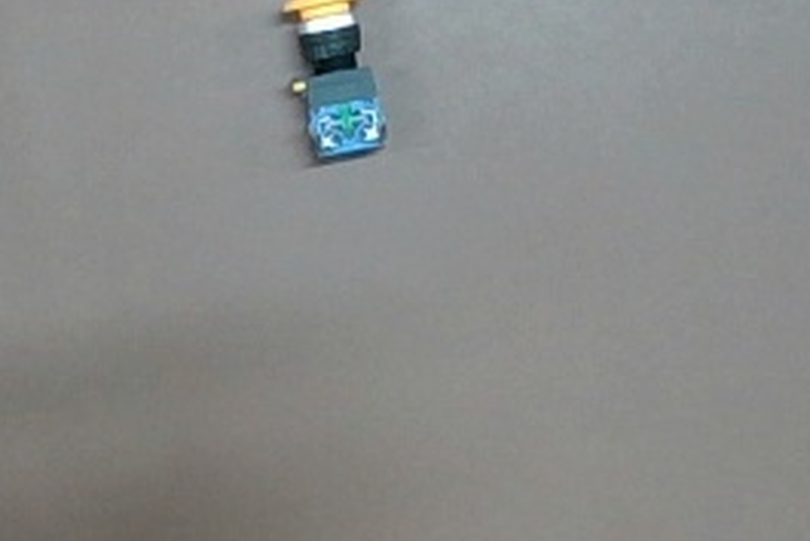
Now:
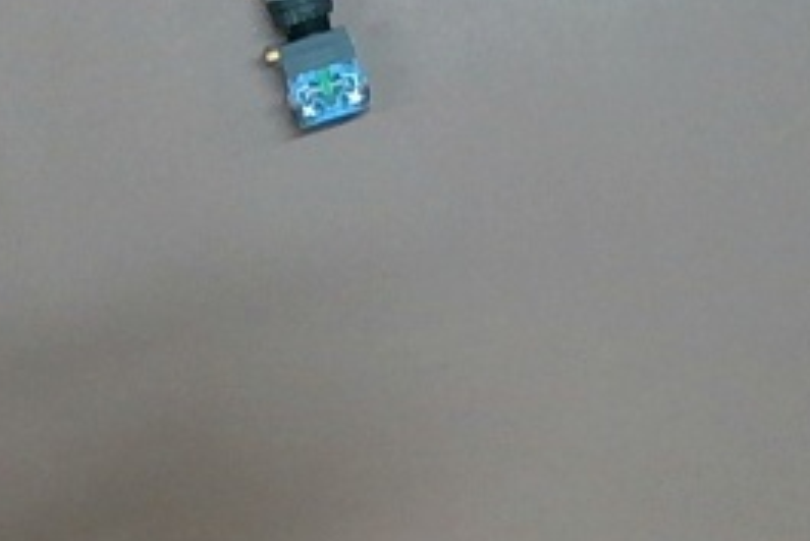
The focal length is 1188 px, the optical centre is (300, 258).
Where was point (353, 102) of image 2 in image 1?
[369, 138]
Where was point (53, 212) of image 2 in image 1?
[74, 210]
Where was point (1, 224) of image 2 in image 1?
[23, 216]
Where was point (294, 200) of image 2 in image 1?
[304, 225]
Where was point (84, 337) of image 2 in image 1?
[88, 333]
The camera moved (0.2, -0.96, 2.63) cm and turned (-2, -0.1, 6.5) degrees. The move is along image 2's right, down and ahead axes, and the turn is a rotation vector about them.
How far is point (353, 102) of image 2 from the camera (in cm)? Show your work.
Same point in image 1: (369, 138)
Lens distortion: small
With the camera's turn undone = (369, 138) rotated by (2, 0.1, -6.5) degrees = (355, 89)
Parallax in y = 89 - 102 = -13 px
Pixels from centre = 89 - 258 = -169 px
Depth = (focal length * move down - pixels from centre * move ahead) / parallax = (1188 * (-0.96) - (-169) * 2.63) / (-13) = (-1140.48 - (-444.47)) / (-13) = -696.01 / (-13) = 53.5 cm
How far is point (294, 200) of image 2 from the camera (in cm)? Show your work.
Same point in image 1: (304, 225)
Lens distortion: small
With the camera's turn undone = (304, 225) rotated by (2, 0.1, -6.5) degrees = (300, 183)
Parallax in y = 183 - 200 = -17 px
Pixels from centre = 183 - 258 = -75 px
Depth = (focal length * move down - pixels from centre * move ahead) / parallax = (1188 * (-0.96) - (-75) * 2.63) / (-17) = (-1140.48 - (-197.25)) / (-17) = -943.23 / (-17) = 55.5 cm
